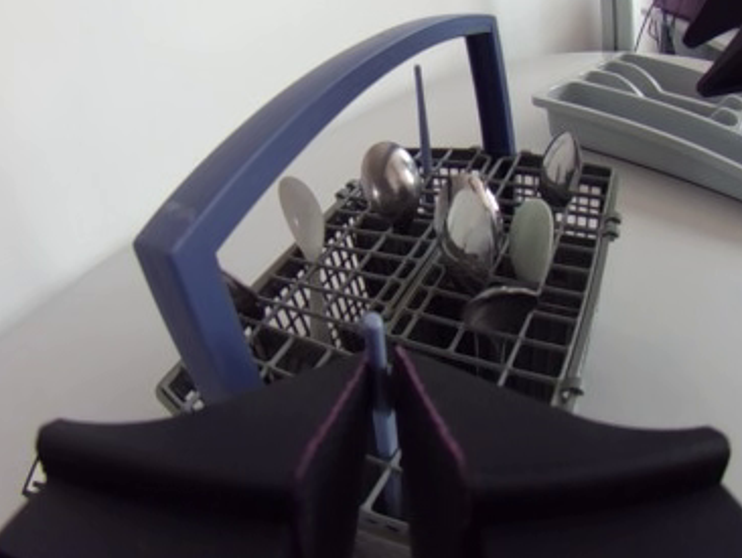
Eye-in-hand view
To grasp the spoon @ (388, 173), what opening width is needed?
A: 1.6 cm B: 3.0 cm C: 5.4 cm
B
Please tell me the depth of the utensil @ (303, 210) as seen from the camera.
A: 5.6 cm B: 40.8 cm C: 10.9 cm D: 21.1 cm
D
